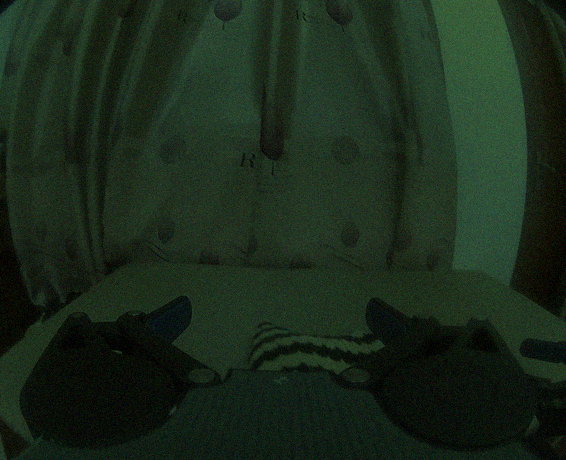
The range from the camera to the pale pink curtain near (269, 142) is 591 millimeters.
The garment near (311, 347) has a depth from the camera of 256 millimeters.
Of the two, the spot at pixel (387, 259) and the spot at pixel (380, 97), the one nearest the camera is the spot at pixel (380, 97).
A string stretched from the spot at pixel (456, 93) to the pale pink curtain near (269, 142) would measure 651 millimeters.
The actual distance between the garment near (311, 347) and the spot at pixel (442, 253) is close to 696 millimeters.
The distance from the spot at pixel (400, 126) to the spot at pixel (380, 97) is 99 millimeters.
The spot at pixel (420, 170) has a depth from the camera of 636 millimeters.
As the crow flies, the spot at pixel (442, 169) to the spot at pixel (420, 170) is 101 millimeters.
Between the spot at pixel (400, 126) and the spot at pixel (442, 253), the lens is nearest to the spot at pixel (400, 126).
